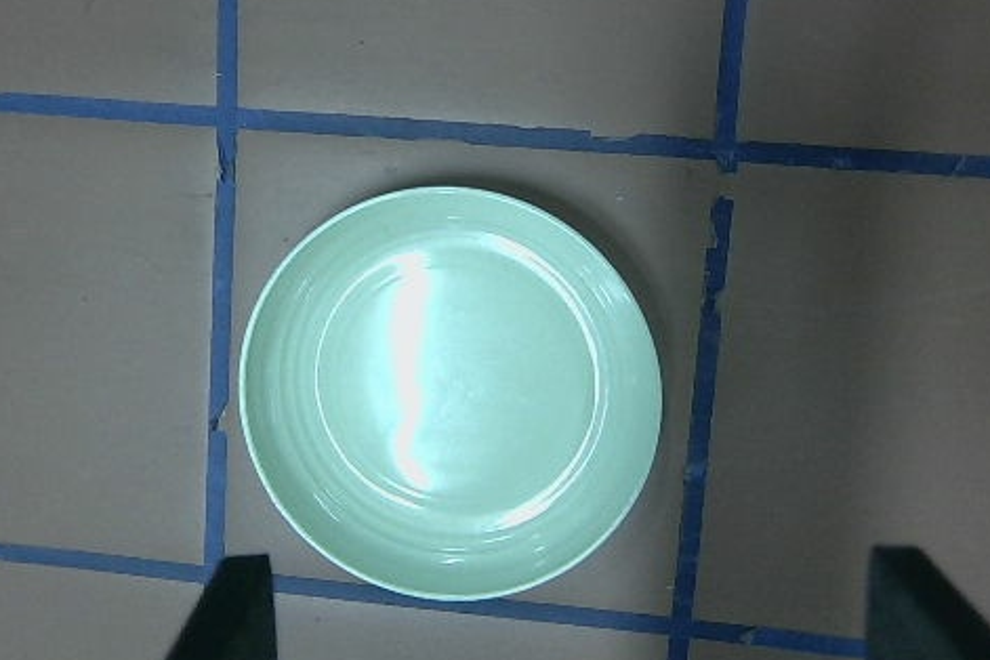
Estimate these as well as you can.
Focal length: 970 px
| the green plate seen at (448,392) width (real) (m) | 0.206 |
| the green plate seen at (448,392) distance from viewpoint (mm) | 488 |
